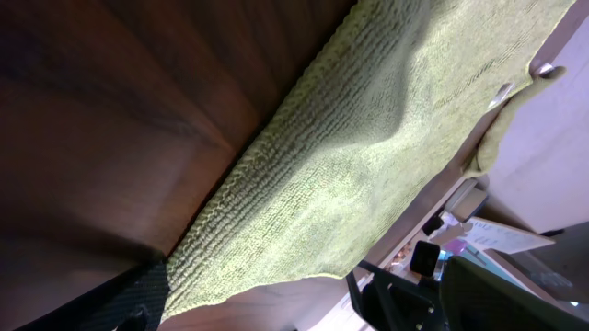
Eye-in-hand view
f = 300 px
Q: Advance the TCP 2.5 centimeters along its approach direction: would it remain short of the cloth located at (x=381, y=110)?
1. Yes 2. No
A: 1
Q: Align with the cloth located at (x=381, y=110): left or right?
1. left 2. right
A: 2
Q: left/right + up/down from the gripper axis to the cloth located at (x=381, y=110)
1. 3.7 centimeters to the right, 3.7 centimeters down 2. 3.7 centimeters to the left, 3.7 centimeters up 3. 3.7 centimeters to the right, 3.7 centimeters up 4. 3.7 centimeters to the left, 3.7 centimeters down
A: 3
